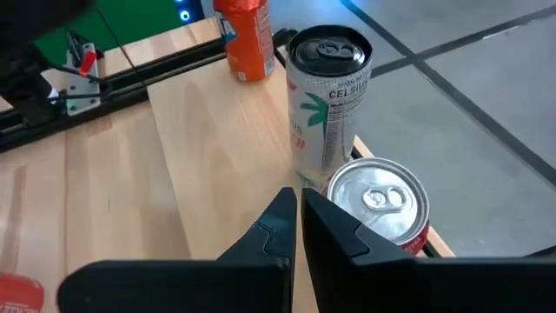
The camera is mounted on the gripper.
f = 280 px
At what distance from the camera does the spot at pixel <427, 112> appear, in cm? I'd estimate 143.9 centimeters.
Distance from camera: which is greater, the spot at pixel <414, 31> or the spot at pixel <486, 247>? The spot at pixel <414, 31> lies farther out.
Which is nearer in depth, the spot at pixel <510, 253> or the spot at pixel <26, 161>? Closer: the spot at pixel <26, 161>
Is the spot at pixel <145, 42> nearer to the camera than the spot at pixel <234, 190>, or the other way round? The spot at pixel <234, 190> is nearer the lens.
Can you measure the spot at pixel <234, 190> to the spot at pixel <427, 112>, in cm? roughly 142.3 centimeters
